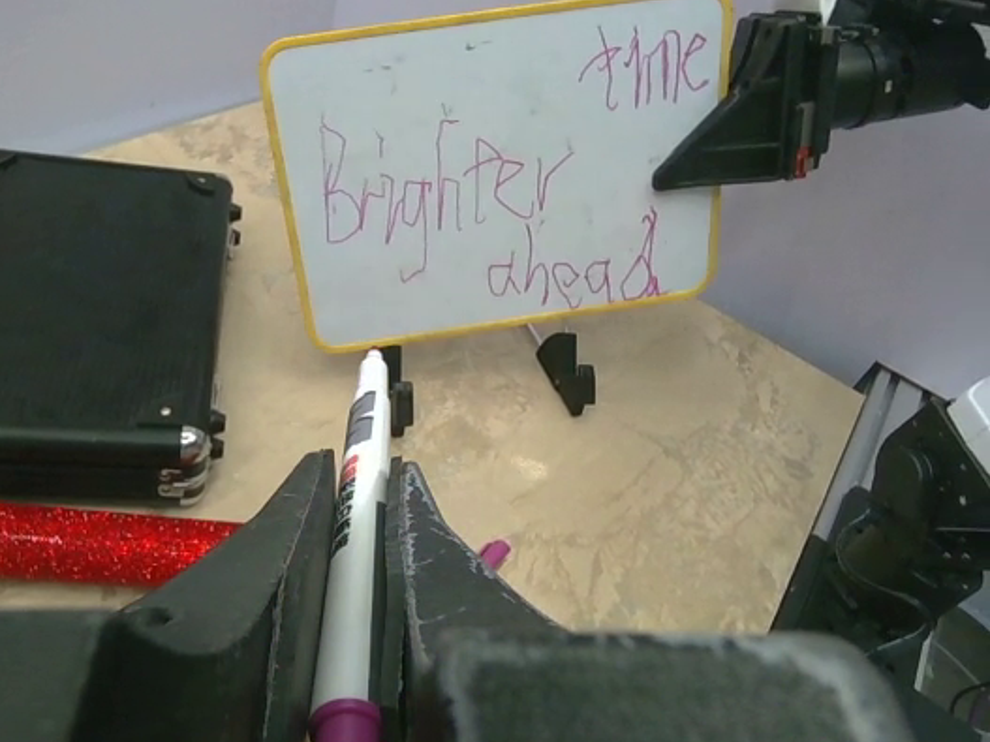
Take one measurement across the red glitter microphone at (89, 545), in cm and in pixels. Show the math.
Physical size ≈ 3.7 cm
Edges: (86, 583), (92, 512)
Size in the image = √((92 − 86)² + (583 − 512)²) = 71 px
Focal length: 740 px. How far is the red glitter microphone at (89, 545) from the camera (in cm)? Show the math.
Distance = focal length × physical size / size in the image = 740 × 3.7 / 71 = 38.6 cm
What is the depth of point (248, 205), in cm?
69.3
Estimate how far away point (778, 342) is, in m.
0.75
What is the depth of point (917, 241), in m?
0.64
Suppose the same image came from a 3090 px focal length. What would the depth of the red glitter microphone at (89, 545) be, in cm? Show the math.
Distance = focal length × physical size / size in the image = 3090 × 3.7 / 71 = 161.0 cm
